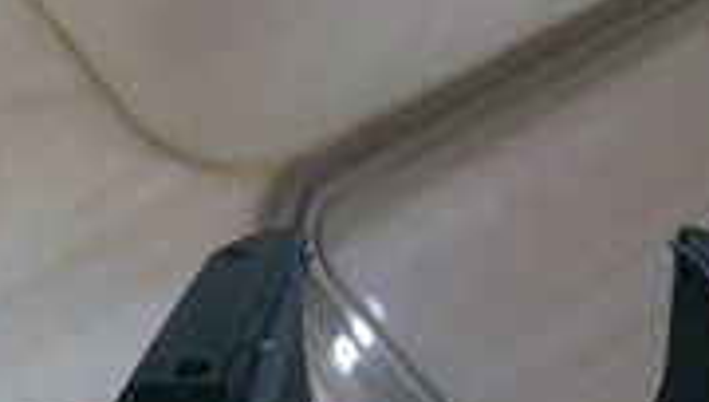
Q1. Which is the far one, point (640,183) or point (313,88)?
A1. point (640,183)

Q2. What depth would a depth sensor at the camera report for point (659,191) in mm?
A2. 228 mm

Q3. Compute the norm of the vector from point (640,183) to point (411,360). (Unit: mm)
A3. 89 mm

Q4. What's the distance from my viewpoint to point (372,285) in mm?
A4. 190 mm

Q5. How far into the scene is point (439,222), counting from the camera in mm?
A5. 205 mm

